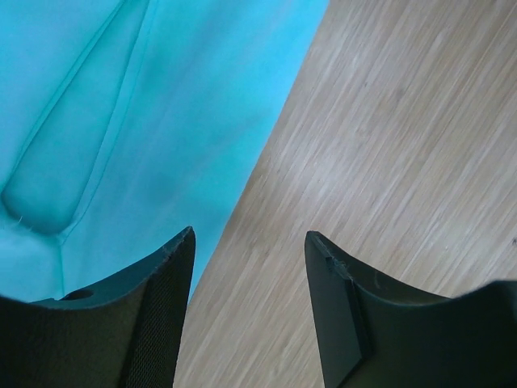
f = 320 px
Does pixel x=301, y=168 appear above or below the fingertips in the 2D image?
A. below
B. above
B.
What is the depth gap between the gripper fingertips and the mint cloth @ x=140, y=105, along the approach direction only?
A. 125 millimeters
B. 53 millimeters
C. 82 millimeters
C.
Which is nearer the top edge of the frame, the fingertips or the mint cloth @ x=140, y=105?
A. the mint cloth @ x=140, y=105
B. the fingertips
A.
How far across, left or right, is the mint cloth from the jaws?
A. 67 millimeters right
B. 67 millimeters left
B.
